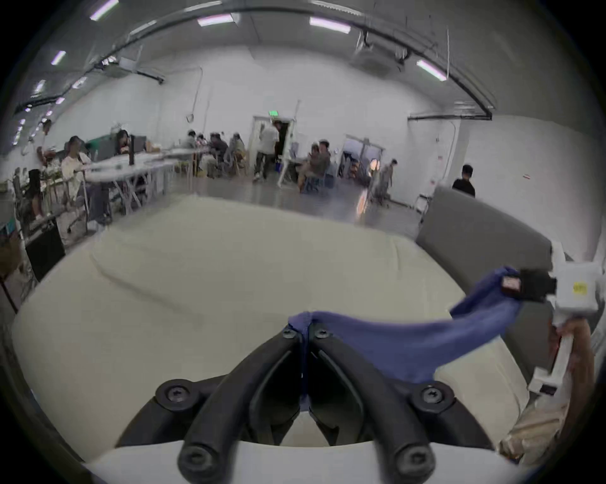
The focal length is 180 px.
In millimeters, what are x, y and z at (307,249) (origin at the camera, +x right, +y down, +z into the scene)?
(17, 31, 806)

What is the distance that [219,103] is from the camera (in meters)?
4.94

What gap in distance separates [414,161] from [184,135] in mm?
9570

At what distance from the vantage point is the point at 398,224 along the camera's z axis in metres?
4.01

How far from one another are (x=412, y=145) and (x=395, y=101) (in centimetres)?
199.5

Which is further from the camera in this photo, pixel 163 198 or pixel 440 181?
pixel 440 181

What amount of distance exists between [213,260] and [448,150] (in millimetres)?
8595

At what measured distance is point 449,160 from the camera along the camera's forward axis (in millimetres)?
5117

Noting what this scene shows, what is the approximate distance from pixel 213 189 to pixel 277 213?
8.665ft

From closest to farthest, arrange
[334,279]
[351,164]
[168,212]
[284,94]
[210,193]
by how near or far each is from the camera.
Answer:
[334,279] → [168,212] → [210,193] → [284,94] → [351,164]

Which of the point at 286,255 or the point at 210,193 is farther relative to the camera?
the point at 210,193

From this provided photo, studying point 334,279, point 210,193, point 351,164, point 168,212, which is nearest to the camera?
point 334,279

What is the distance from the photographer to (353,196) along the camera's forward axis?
5.63 meters

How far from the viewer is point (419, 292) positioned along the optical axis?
670 millimetres

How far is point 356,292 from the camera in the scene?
603 millimetres

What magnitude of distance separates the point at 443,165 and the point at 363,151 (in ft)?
11.47

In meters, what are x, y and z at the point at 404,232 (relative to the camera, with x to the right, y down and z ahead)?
(2.191, -0.220, 3.497)

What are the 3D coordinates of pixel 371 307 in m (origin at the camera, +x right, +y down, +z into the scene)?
(0.229, 0.216, 0.549)

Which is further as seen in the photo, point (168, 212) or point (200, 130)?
point (200, 130)

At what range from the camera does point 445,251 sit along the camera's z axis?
0.97m

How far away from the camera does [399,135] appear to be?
577.6 cm

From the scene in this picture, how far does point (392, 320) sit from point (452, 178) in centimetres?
802.9

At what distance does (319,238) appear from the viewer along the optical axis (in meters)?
0.94
